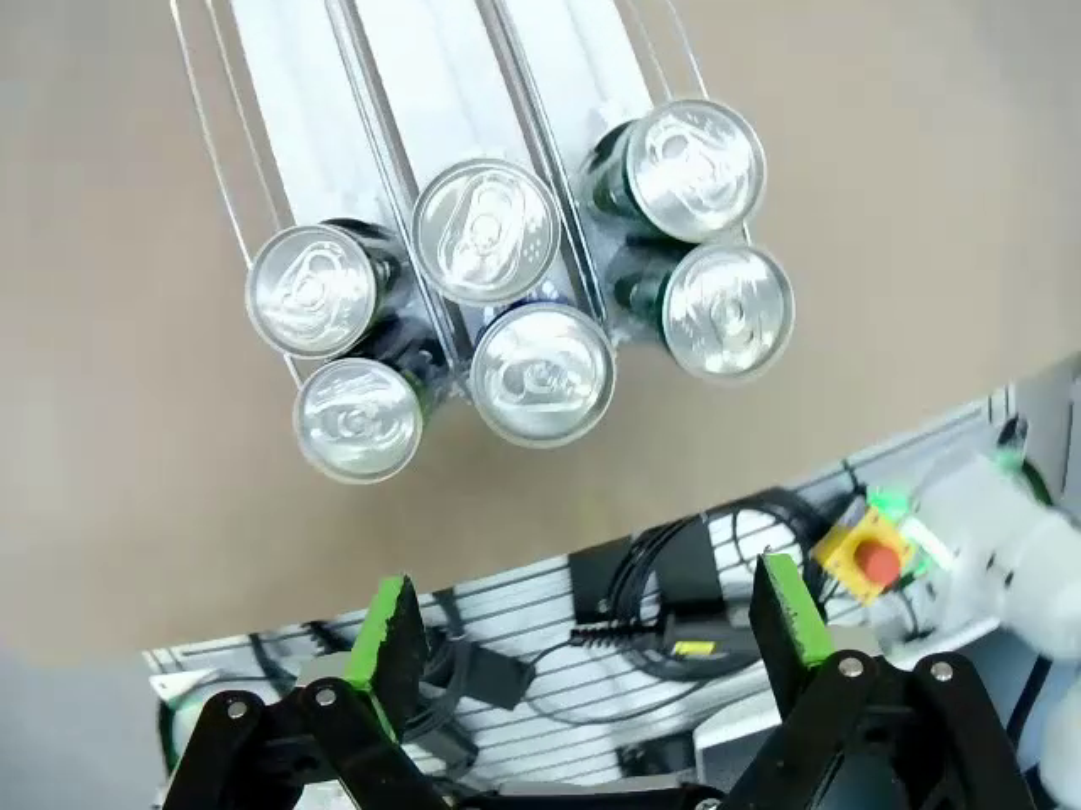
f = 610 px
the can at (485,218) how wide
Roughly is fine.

51 millimeters

